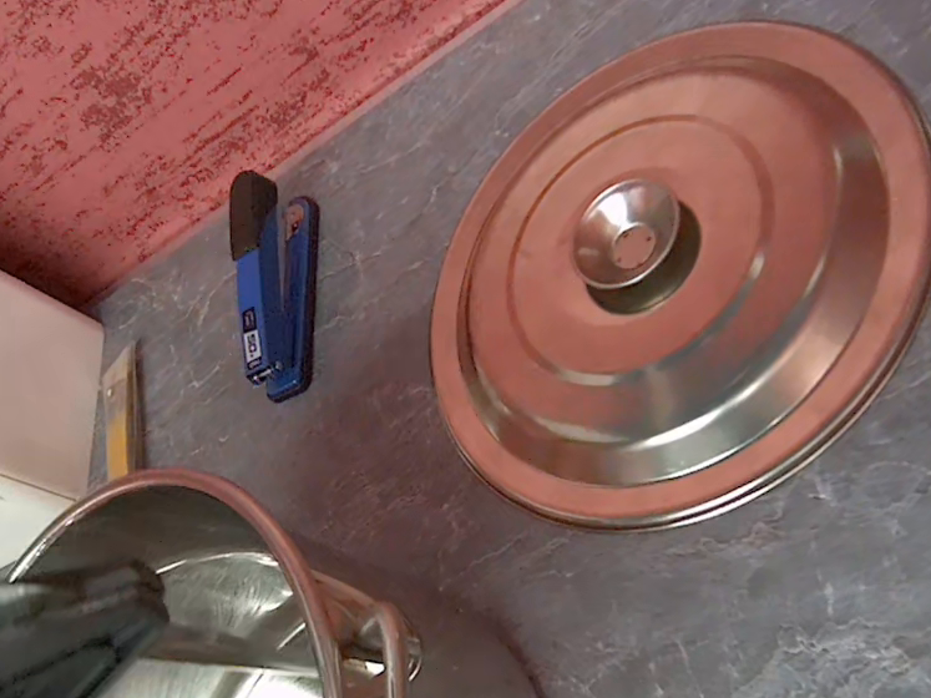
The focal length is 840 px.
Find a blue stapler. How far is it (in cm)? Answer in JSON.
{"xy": [269, 224], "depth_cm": 58.8}
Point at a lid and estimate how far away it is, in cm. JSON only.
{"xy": [693, 256], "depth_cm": 40.1}
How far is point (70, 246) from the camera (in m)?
0.783
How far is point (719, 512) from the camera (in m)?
0.373
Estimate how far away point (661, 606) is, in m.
0.377
